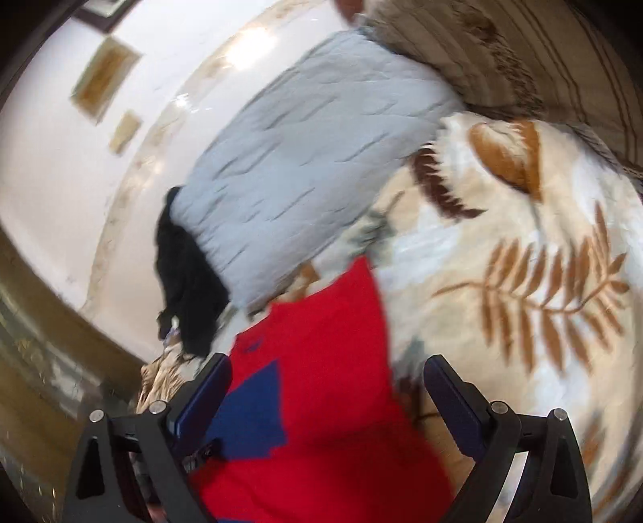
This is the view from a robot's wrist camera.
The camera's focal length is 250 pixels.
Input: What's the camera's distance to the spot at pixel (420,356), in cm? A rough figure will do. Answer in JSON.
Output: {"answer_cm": 18}
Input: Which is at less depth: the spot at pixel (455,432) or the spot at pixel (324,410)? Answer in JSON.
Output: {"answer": "spot at pixel (455,432)"}
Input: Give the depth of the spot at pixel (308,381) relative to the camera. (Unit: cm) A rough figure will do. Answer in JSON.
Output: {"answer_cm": 23}
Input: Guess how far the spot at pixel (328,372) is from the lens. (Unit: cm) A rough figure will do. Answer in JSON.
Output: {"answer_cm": 22}
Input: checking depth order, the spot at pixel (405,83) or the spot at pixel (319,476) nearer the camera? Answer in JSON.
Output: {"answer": "spot at pixel (319,476)"}
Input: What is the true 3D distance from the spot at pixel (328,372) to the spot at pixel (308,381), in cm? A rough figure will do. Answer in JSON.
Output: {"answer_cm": 3}
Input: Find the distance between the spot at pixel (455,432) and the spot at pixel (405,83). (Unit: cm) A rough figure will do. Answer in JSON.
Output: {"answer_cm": 45}
